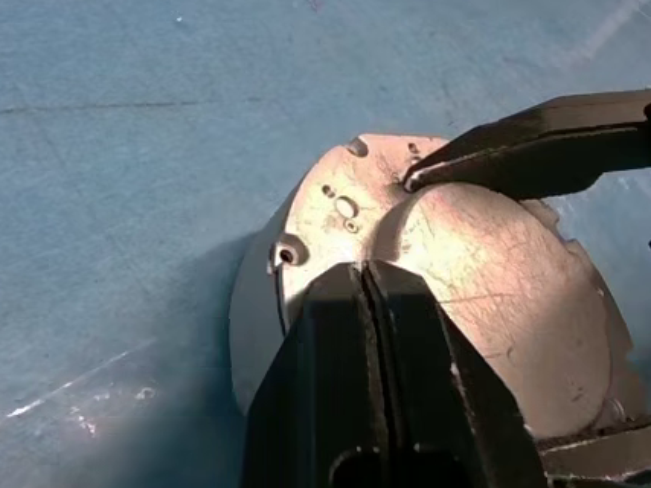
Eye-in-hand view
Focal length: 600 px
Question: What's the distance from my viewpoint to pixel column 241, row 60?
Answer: 18.3 centimeters or so.

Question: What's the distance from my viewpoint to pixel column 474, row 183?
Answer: 13.8 centimeters or so.

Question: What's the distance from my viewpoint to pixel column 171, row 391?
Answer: 12.8 centimeters or so.

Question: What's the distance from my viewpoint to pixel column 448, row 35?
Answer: 25.1 centimeters or so.

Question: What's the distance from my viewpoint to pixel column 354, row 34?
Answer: 21.9 centimeters or so.

